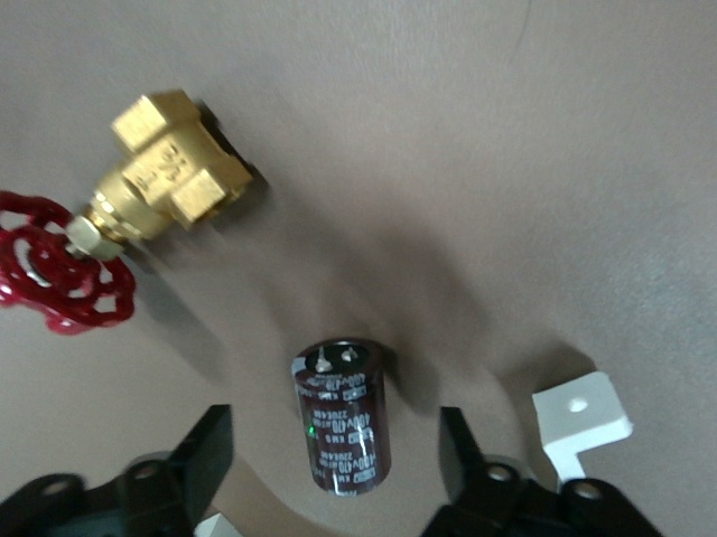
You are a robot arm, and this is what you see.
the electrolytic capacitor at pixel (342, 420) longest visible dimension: 53 millimeters
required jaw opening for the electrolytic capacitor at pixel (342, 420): 27 millimeters
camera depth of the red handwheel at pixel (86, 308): 131 millimeters
